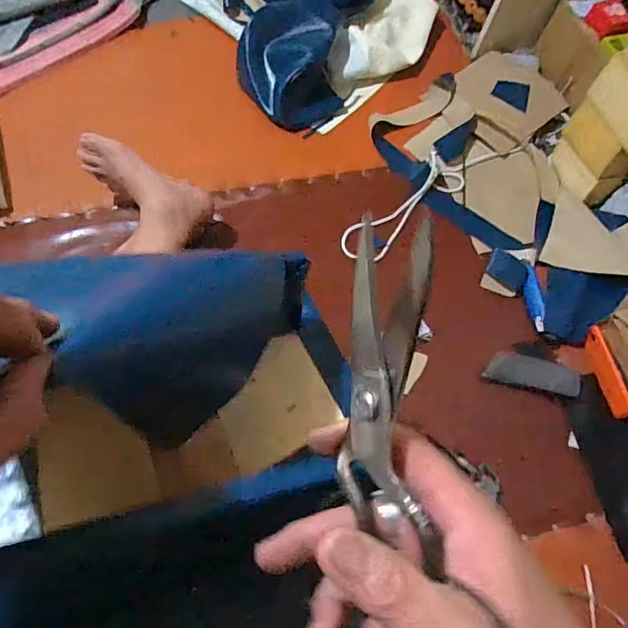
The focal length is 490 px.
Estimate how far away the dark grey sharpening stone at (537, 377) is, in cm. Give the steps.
Opposite edges: (488, 363), (581, 385)
True size ~ 14.8 cm
Apparent size = sqrt((581 - 488)**2 + (385 - 363)**2) = 96 px
Depth = focal length * true size / apparent size = 490 * 14.8 / 96 = 75.5 cm
